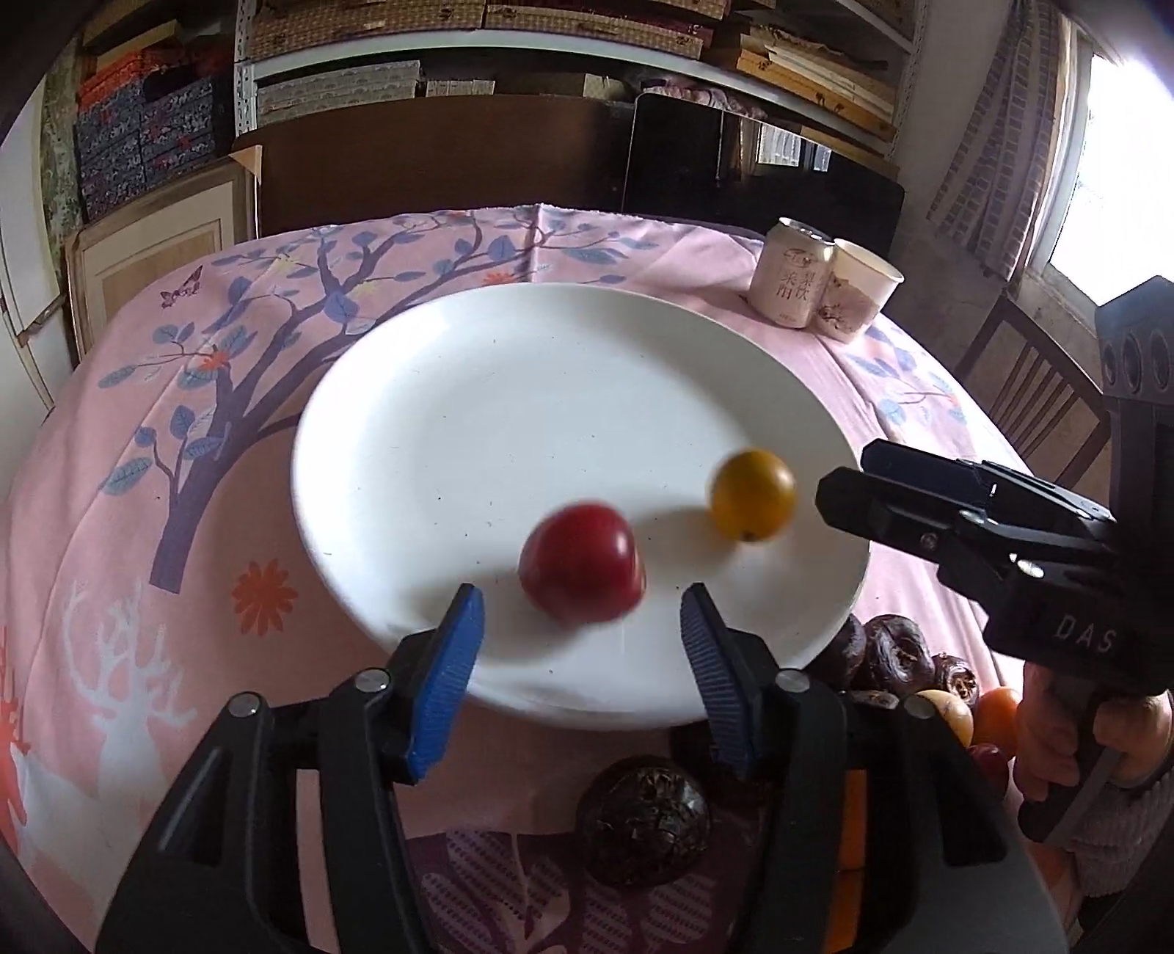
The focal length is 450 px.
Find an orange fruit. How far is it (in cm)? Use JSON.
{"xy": [753, 494], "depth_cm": 16.9}
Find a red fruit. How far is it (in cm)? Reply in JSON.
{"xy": [582, 562], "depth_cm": 13.1}
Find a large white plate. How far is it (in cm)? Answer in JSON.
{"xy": [514, 412], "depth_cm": 22.2}
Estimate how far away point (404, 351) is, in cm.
21.7
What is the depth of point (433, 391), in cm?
22.0
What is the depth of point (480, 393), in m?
0.227
